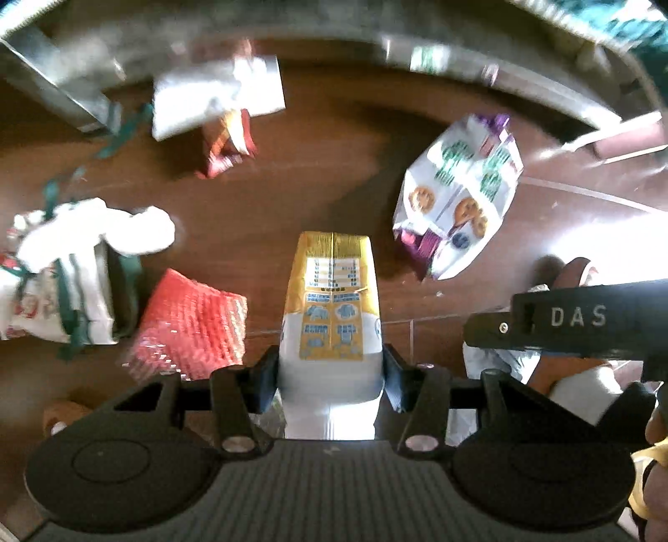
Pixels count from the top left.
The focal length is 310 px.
[request] Which is nearer to the camera, would you say: the red snack wrapper at column 221, row 124 or the white cookie bag at column 459, row 208?
[1] the red snack wrapper
[2] the white cookie bag
[reply] 1
[request] For this image, determine the depth of pixel column 259, row 387.
[1] 0.045 meters
[2] 0.021 meters
[3] 0.095 meters
[reply] 3
[request] For this photo, is pixel column 237, row 51 or pixel column 262, row 15 closer to the camera?
[1] pixel column 237, row 51
[2] pixel column 262, row 15
[reply] 2
